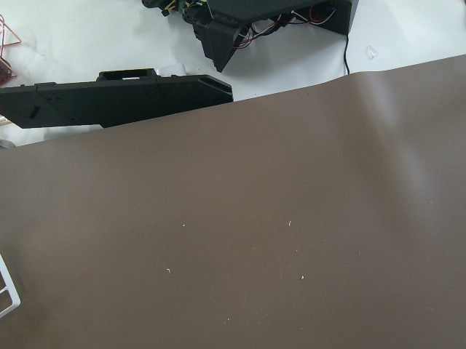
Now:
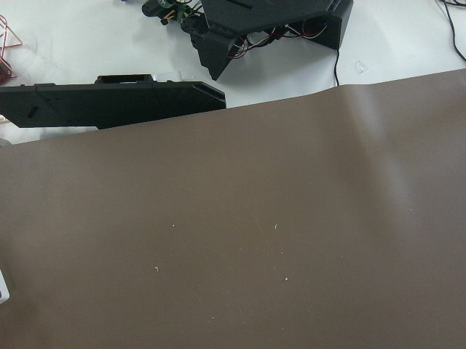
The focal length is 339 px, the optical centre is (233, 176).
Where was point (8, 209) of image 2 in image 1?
[14, 213]
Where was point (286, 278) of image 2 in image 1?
[302, 277]
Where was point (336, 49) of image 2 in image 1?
[345, 35]
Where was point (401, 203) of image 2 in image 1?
[420, 196]
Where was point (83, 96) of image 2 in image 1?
[85, 94]
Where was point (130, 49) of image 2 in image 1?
[132, 43]
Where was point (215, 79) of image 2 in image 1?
[221, 71]
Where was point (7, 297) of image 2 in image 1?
[18, 303]
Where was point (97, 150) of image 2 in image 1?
[102, 150]
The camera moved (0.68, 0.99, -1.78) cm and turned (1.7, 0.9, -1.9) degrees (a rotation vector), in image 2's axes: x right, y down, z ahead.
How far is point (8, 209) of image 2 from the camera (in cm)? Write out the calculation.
Match in image 1: (14, 213)
Lens distortion: small
Without the rotation = (14, 213) rotated by (-1.7, -0.9, 1.9) degrees = (4, 216)
Parallax in y = 216 - 209 = 7 px, too small to triangulate
Estimated depth ≈ 51.3 cm
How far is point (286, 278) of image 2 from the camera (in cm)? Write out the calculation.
Match in image 1: (302, 277)
Lens distortion: small
Without the rotation = (302, 277) rotated by (-1.7, -0.9, 1.9) degrees = (294, 290)
Parallax in y = 290 - 278 = 12 px
Pixels from centre = 290 - 176 = 114 px
Depth = (focal length · move down - pixels from centre · move ahead) / parallax = (339 · 0.99 - 114 · (-1.78)) / 12 = (335.61 - (-202.92)) / 12 = 538.53 / 12 = 44.9 cm
